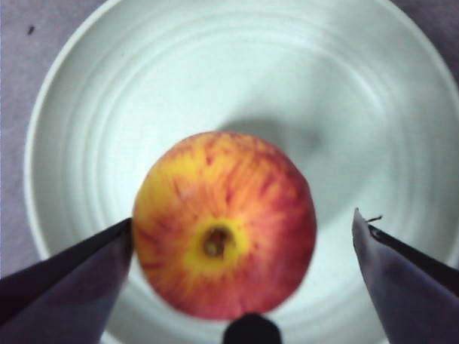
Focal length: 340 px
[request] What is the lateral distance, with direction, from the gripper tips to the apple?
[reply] Left 7 mm
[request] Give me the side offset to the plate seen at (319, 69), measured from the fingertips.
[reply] Right 35 mm
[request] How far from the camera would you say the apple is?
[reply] 105 mm
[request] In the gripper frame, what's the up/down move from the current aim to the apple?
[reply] Up 17 mm
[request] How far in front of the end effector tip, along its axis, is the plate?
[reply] 56 mm
